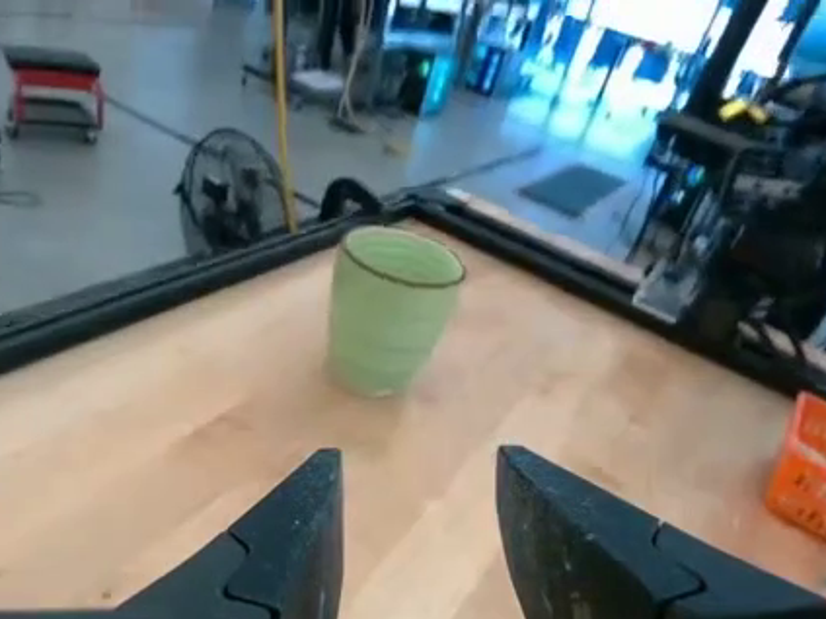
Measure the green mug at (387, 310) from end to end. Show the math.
True size ≈ 12.5 cm
Edges: (361, 394), (411, 234)
Size in the image = √((411 − 361)² + (394 − 234)²) = 168 px
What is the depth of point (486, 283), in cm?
68.6
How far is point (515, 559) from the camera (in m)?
0.097
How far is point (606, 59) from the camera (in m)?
4.345
